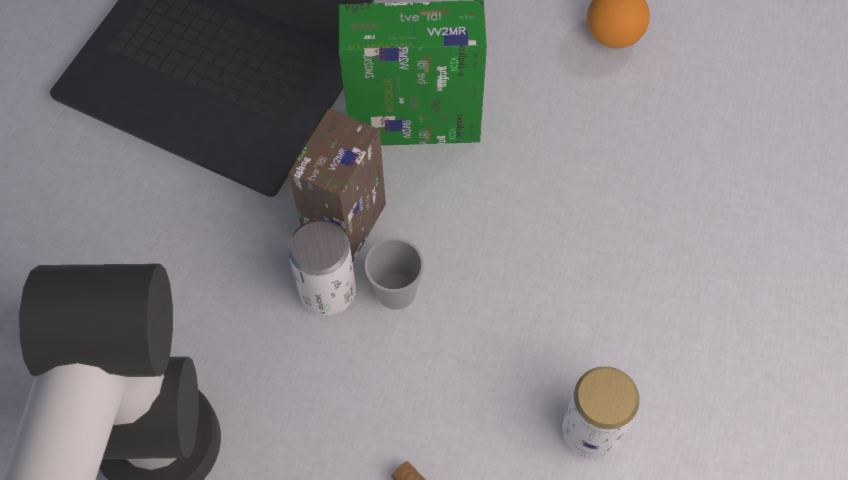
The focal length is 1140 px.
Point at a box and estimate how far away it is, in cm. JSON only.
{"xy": [341, 177], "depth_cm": 119.0}
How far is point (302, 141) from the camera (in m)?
1.40
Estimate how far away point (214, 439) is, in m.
1.22
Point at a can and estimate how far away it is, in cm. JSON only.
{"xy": [322, 267], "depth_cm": 120.4}
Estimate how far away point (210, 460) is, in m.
1.21
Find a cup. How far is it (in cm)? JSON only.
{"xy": [394, 271], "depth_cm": 132.3}
